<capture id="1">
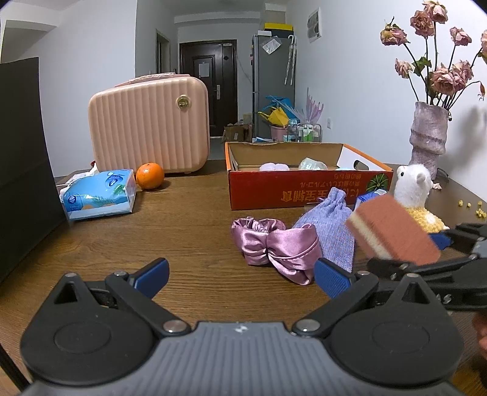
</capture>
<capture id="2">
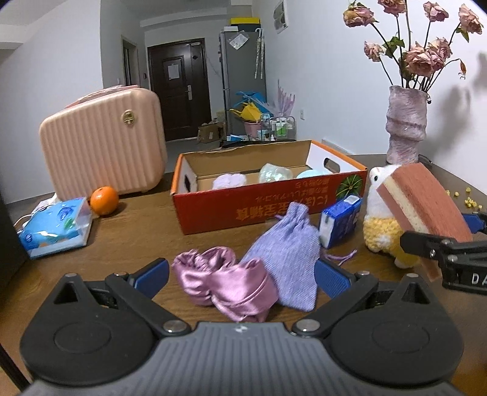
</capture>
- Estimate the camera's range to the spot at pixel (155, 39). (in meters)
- 3.429 m
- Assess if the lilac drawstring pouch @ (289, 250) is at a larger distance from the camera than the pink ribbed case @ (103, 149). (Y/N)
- N
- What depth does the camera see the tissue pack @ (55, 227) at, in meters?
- 0.287 m
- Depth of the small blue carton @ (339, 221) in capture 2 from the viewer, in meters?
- 0.272 m
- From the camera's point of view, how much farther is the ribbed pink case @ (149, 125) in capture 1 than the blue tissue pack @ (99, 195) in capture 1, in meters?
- 0.126 m
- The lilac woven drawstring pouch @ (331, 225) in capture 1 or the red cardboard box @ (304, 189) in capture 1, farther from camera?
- The red cardboard box
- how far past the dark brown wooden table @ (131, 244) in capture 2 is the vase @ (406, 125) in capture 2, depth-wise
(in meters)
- 0.155 m
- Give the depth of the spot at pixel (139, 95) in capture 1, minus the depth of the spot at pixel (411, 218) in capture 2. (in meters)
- 0.287 m
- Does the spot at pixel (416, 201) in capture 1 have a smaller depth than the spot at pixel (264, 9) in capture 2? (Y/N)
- Y
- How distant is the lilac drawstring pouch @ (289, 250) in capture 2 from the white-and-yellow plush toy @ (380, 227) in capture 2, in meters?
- 0.127 m
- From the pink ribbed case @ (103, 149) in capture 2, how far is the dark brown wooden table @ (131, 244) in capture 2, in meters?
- 0.232 m
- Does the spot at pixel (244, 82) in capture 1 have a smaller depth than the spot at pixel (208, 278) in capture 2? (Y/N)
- N
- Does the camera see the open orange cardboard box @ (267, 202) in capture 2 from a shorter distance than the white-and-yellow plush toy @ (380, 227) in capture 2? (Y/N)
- N
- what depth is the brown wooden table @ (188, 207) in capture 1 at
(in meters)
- 0.399 m
